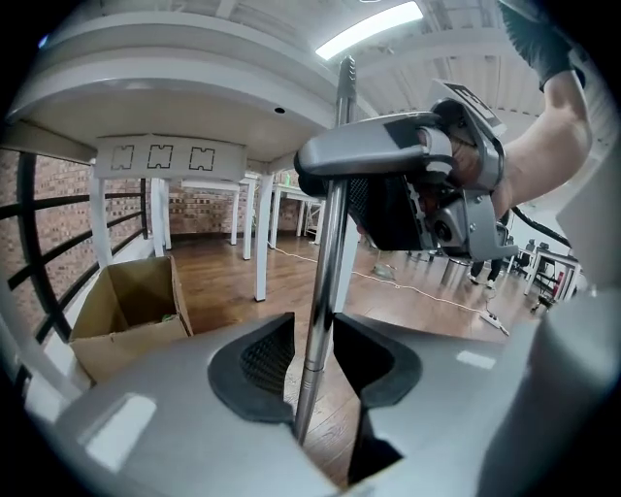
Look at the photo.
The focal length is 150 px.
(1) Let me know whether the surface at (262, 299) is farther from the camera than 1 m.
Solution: no
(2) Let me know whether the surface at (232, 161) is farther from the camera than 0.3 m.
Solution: yes
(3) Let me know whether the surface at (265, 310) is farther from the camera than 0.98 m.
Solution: no
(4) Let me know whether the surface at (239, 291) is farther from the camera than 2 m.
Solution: no
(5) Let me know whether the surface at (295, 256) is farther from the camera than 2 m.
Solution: no
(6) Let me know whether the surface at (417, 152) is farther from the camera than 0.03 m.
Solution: yes
